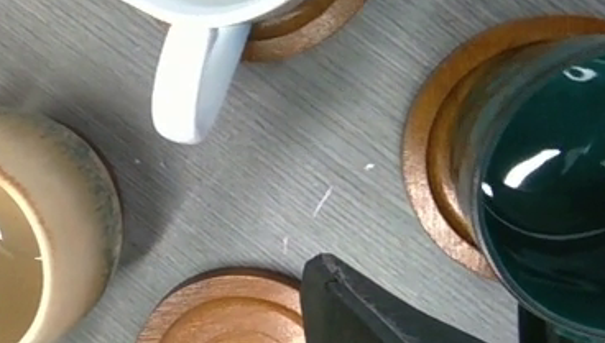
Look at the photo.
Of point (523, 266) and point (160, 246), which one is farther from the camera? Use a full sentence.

From the camera's viewpoint, the farther of point (160, 246) and point (523, 266) is point (160, 246).

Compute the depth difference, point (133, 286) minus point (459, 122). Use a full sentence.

Point (133, 286) is more remote from the camera than point (459, 122) by 0.062 meters.

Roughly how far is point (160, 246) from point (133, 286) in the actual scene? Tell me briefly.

The estimated distance from point (133, 286) to point (160, 246) is 0.025 meters.

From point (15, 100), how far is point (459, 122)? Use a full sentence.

The actual distance between point (15, 100) and point (459, 122) is close to 0.196 meters.

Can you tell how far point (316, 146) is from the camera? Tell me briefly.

Point (316, 146) lies at roughly 0.316 meters from the camera.

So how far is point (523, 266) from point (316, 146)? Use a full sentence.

Measured point to point, point (523, 266) and point (316, 146) are 0.098 meters apart.

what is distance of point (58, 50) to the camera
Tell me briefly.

Point (58, 50) sits 0.313 meters from the camera.

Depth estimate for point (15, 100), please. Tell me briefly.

The scene depth at point (15, 100) is 0.319 meters.

